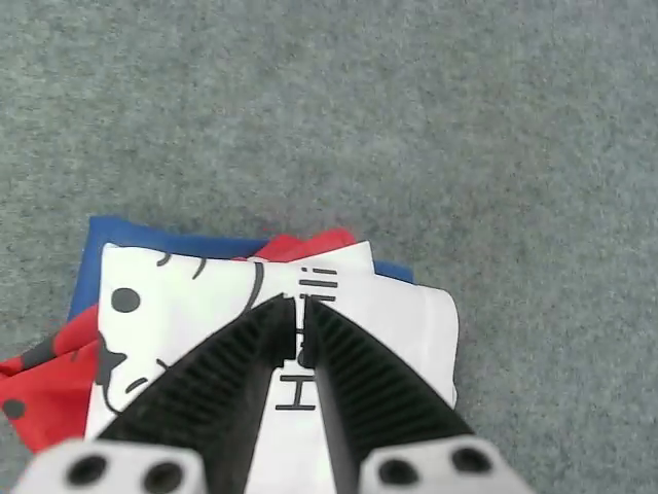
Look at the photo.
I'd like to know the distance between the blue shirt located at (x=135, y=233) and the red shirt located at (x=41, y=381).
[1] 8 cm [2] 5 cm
[1] 8 cm

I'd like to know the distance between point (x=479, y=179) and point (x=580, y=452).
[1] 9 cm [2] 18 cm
[2] 18 cm

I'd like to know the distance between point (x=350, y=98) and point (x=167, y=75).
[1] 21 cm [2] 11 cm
[2] 11 cm

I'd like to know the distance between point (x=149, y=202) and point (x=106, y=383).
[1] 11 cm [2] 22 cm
[1] 11 cm

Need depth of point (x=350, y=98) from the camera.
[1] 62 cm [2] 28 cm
[2] 28 cm

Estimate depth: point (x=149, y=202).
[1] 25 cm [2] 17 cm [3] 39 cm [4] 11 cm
[1] 25 cm

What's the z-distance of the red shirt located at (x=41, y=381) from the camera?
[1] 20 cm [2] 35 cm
[1] 20 cm

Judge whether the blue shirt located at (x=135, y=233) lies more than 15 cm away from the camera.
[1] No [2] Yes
[2] Yes

